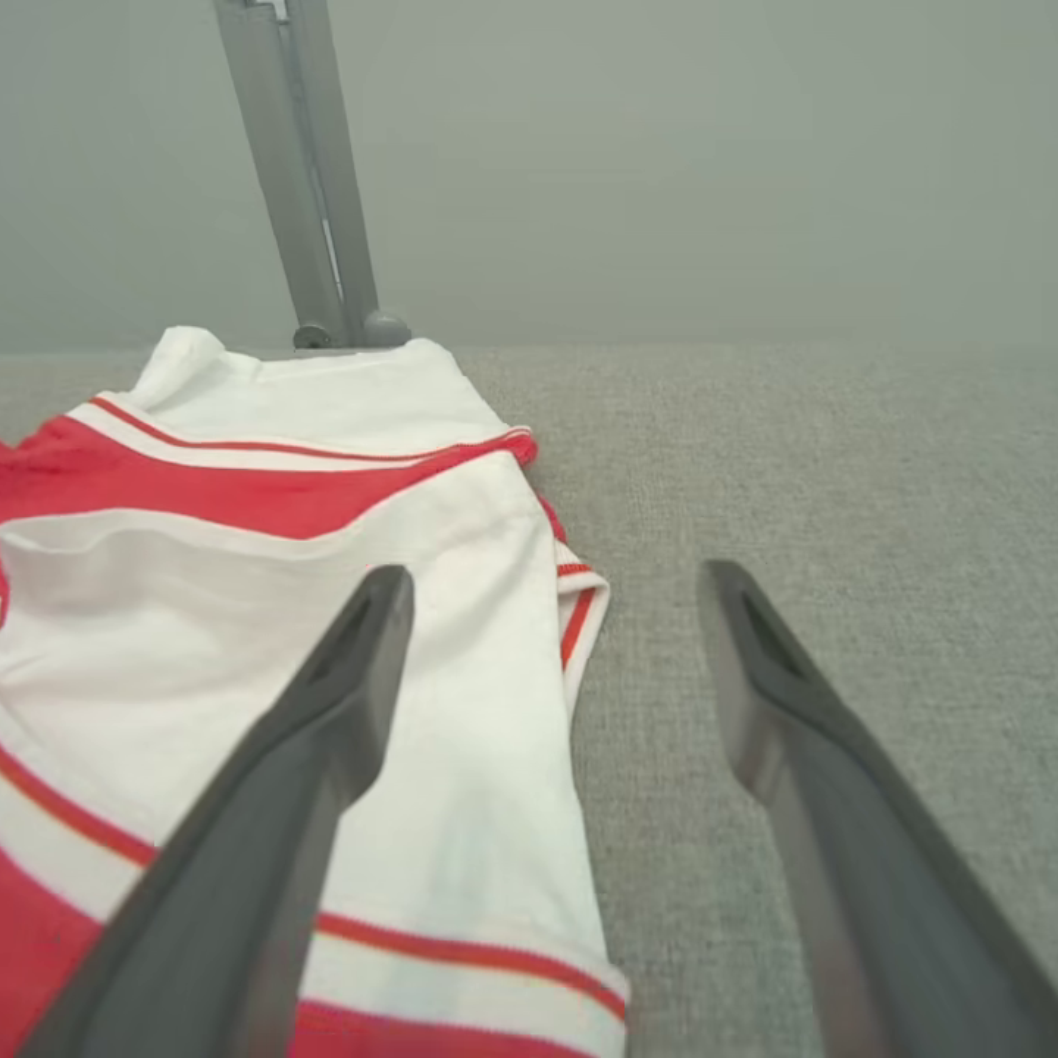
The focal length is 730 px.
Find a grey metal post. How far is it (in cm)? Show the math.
Pixel: (303, 163)
Edge pixels: (258, 184), (353, 161)
Size in the image = √((353 − 258)² + (184 − 161)²) = 98 px
True size ≈ 7.1 cm
Distance from the camera = focal length × true size / size in the image = 730 × 7.1 / 98 = 52.9 cm
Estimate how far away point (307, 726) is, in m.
0.079
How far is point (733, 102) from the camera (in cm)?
46.0
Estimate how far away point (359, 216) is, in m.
0.538
